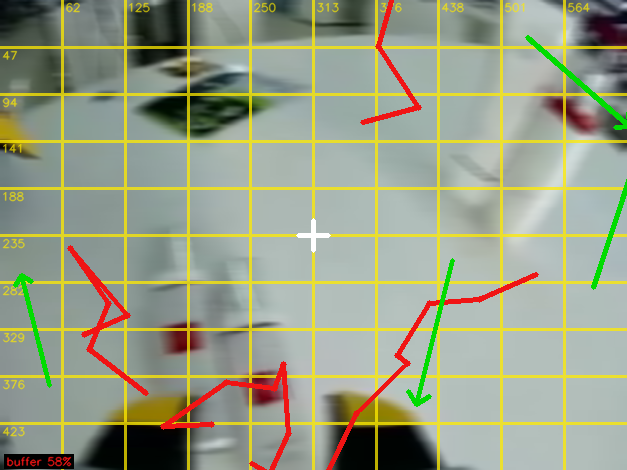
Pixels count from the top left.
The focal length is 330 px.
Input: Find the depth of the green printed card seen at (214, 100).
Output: 32.3 cm
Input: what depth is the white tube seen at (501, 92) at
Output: 20.0 cm
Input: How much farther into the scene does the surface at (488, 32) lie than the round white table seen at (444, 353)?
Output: 215.4 cm
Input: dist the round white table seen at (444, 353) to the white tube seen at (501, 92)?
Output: 18.4 cm
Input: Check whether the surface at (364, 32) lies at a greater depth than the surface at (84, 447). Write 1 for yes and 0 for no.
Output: 1
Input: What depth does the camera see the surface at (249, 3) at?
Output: 161.7 cm
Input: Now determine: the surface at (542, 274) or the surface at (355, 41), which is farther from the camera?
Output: the surface at (355, 41)
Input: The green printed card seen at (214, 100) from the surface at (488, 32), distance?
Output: 318.9 cm
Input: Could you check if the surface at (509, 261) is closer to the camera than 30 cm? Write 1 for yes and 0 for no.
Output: 1
